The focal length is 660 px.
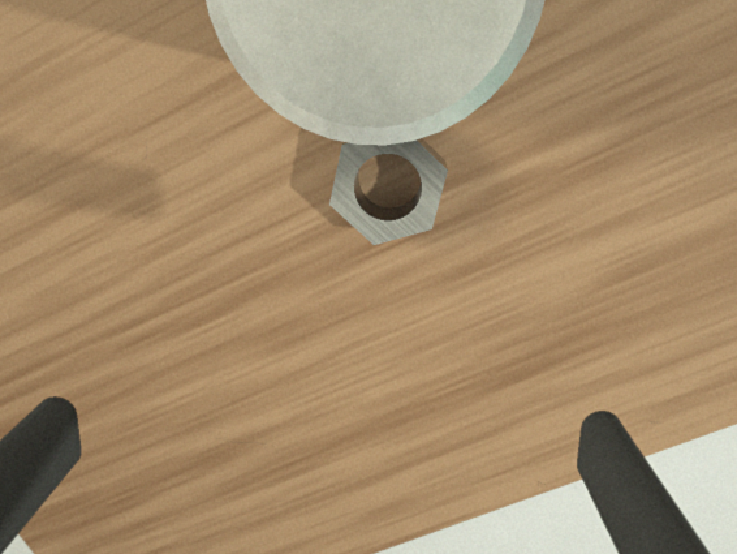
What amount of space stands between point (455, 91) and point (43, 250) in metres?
0.214

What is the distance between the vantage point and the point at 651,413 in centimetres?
28.3

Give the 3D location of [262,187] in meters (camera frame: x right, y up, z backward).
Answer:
(-0.042, 0.035, -0.261)

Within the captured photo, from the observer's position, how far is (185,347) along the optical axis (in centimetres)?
28.7

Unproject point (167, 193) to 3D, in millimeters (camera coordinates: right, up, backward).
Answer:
(-80, 33, -265)

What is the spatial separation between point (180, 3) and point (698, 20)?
18.4 centimetres

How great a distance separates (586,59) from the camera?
237 mm

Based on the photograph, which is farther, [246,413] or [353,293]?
[246,413]

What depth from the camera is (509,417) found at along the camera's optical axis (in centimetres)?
28.8

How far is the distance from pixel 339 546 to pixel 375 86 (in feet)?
0.831

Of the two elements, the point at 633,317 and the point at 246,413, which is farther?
the point at 246,413

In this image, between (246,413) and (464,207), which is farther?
(246,413)

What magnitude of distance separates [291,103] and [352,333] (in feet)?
0.526

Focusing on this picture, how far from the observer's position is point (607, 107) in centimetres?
24.2

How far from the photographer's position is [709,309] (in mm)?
265

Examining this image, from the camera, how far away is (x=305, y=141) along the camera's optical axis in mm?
254

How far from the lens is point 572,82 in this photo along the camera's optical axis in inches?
9.45
